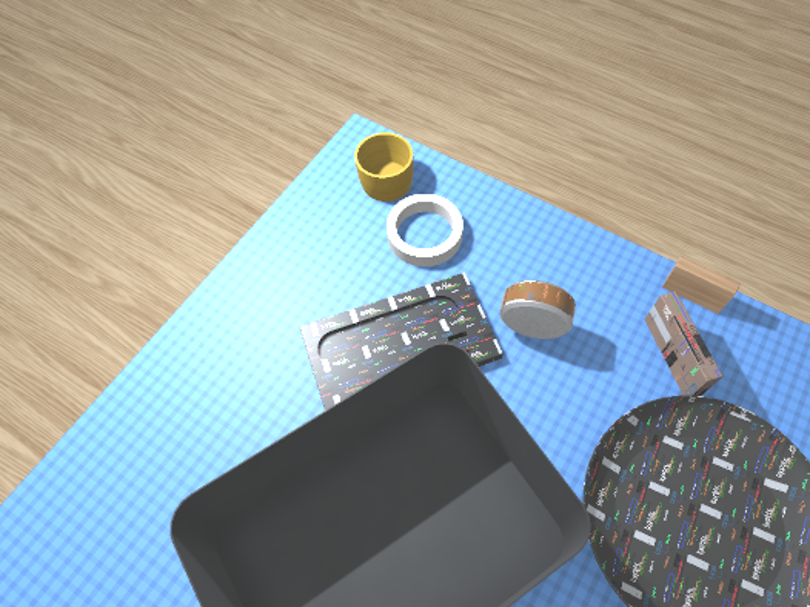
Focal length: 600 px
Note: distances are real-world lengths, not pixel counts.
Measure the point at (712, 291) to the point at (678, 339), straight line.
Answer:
9.2 cm
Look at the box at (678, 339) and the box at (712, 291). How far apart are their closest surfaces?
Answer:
4.0 cm
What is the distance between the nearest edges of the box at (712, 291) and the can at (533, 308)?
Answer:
13.5 cm
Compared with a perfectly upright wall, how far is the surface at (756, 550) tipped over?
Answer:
90°
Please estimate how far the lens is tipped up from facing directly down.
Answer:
28°
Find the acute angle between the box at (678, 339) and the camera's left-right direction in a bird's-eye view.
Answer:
75°
